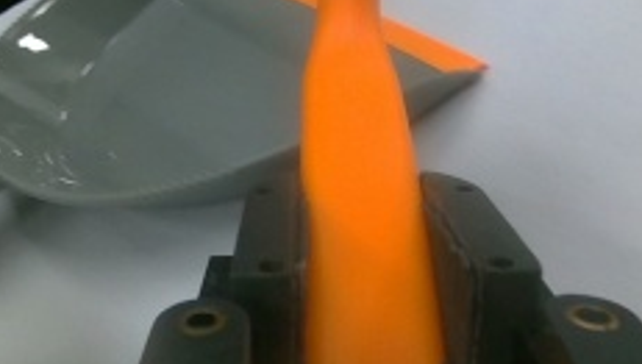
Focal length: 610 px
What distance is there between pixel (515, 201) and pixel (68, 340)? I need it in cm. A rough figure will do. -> 14 cm.
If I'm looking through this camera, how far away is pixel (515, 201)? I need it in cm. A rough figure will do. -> 18 cm.
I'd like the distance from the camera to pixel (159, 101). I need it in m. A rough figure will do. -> 0.25 m.
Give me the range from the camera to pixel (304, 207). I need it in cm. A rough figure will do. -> 9 cm.
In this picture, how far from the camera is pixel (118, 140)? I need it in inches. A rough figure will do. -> 9 in.
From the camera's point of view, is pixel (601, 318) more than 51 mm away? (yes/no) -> Yes.
